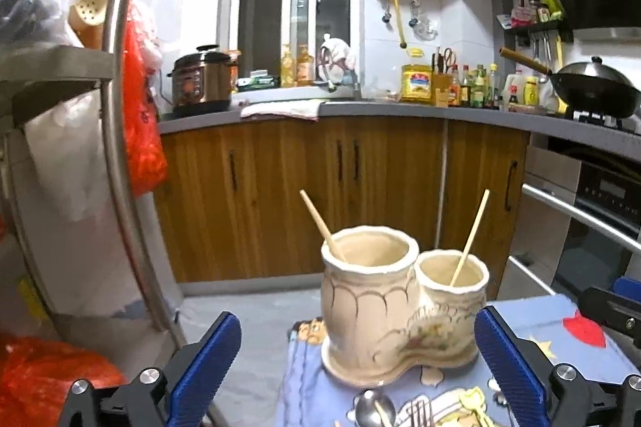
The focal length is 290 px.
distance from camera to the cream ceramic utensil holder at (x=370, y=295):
23.0 centimetres
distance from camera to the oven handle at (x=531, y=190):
63.2 centimetres
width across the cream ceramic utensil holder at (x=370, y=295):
8.3 centimetres
